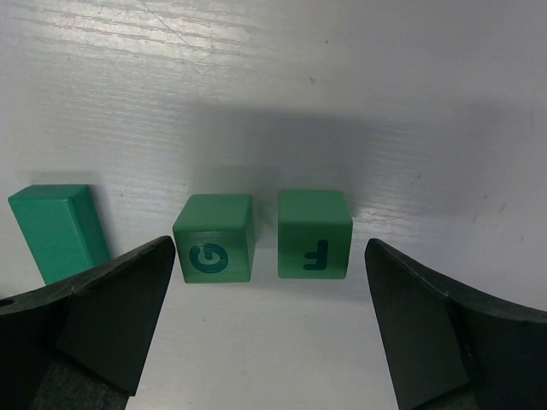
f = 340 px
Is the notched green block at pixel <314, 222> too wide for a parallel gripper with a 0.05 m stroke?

No.

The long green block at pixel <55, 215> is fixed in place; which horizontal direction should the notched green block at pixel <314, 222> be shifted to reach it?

Left.

